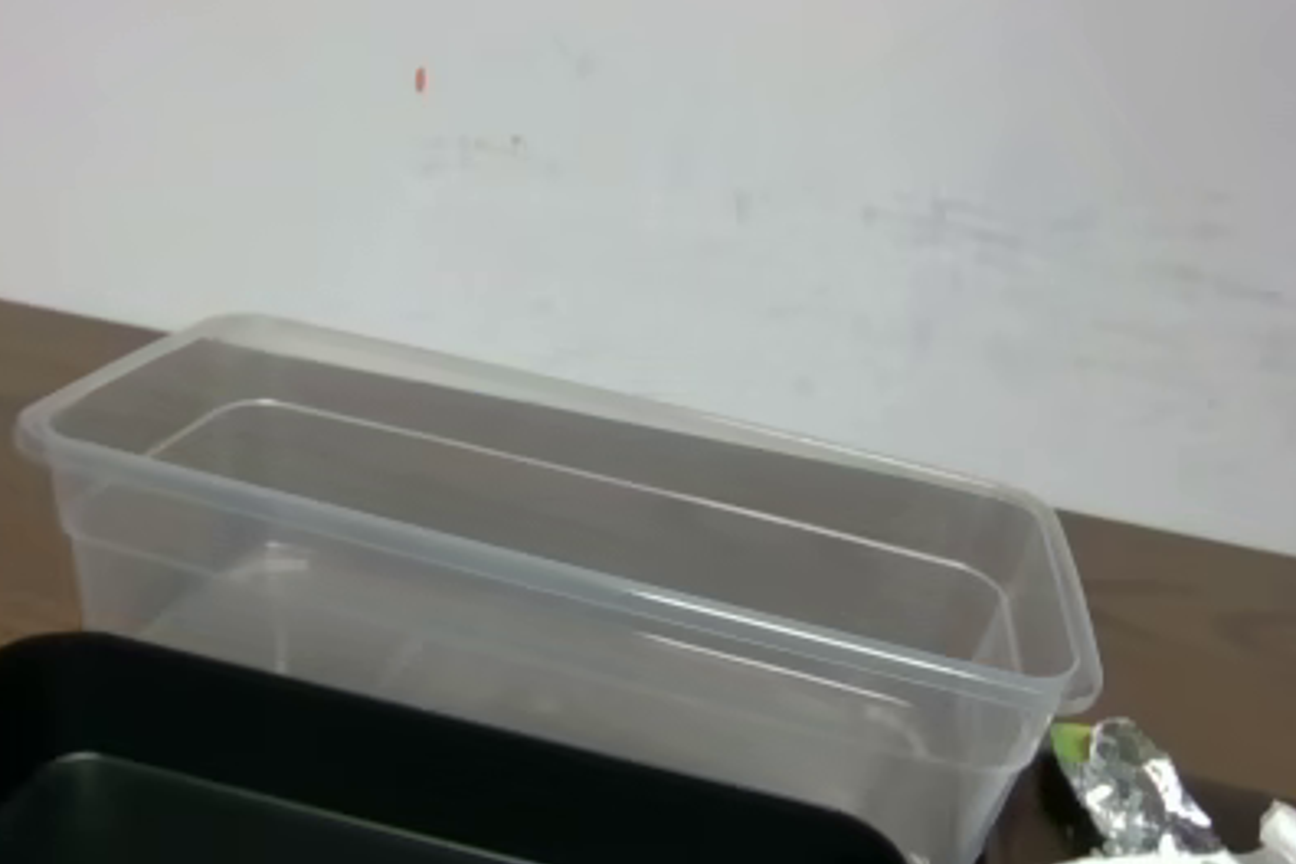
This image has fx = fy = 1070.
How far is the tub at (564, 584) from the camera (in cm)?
32.2
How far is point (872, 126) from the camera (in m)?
0.534
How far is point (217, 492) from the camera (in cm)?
29.8
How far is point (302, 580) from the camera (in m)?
0.311
